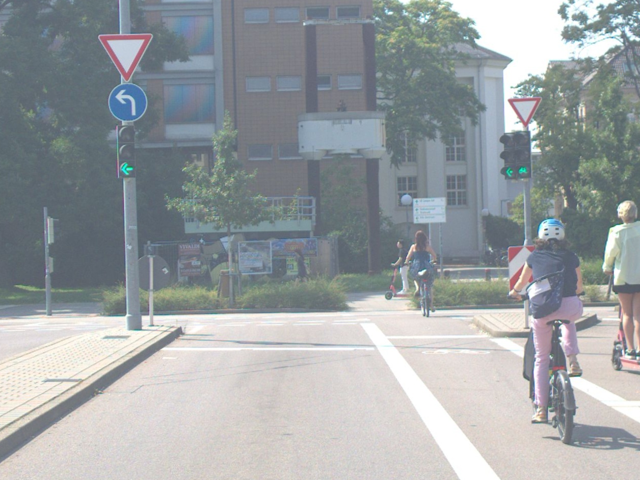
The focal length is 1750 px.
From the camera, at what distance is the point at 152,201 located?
67.8m

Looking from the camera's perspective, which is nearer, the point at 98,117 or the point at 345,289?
the point at 345,289

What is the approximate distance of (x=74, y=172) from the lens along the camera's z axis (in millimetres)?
65695

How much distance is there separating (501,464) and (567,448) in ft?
3.84

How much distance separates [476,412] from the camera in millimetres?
15343

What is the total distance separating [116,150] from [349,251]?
9.60m

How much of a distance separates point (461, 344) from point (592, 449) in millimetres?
12092

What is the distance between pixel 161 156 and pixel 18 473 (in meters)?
64.3

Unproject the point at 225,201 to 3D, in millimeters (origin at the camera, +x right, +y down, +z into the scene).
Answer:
(-2984, -1238, 55454)

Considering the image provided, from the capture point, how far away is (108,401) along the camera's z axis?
16.0m

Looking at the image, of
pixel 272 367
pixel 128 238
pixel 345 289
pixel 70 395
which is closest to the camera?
pixel 70 395

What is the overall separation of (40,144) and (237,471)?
183 feet

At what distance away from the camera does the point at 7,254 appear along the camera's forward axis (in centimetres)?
7016

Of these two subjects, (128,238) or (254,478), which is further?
(128,238)

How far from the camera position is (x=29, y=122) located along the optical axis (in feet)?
218

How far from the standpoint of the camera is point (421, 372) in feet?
64.8

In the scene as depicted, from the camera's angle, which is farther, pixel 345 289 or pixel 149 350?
pixel 345 289

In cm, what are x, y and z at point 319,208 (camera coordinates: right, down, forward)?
(-3, -137, 7617)

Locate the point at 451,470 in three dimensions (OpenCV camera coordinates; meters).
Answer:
(0.86, 1.50, 11.40)

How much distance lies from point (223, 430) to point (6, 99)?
52.2 m

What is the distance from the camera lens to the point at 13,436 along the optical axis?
12266 mm

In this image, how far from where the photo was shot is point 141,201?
221 ft

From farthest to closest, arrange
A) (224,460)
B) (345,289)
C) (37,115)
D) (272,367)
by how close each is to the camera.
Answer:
1. (37,115)
2. (345,289)
3. (272,367)
4. (224,460)
